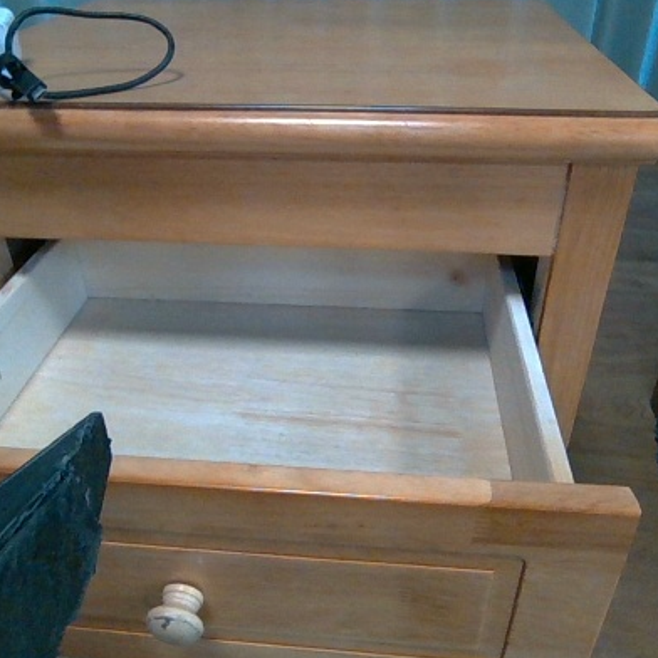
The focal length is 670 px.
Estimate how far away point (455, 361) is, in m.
0.479
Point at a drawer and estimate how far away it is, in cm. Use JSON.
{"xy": [289, 423], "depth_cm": 43.3}
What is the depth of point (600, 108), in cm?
36.2
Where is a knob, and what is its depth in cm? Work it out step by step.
Pixel: (173, 623)
Edge pixels: (146, 615), (197, 615)
Size in pixels = 197 − 146 = 51 px
Physical size ≈ 2.1 cm
Depth = focal length × physical size / size in pixels = 670 × 2.1 / 51 = 27.6 cm
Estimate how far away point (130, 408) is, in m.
0.447
